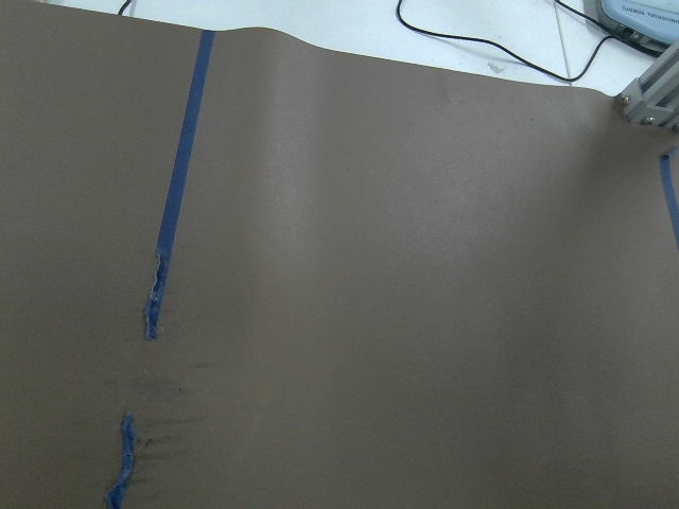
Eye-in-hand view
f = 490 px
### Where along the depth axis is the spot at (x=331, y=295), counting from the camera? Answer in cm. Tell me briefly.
Looks like 33.3 cm.

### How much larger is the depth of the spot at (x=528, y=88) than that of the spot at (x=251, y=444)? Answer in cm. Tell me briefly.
I'd say 15.2 cm.

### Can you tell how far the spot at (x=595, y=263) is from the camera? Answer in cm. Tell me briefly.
Approximately 38.1 cm.

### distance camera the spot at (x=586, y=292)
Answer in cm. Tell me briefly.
Close to 36.9 cm.

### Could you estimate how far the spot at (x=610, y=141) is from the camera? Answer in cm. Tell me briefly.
Approximately 43.2 cm.

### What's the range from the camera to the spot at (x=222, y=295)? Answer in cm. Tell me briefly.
I'd say 32.0 cm.

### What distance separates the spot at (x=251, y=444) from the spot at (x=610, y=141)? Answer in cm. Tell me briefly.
38.6 cm

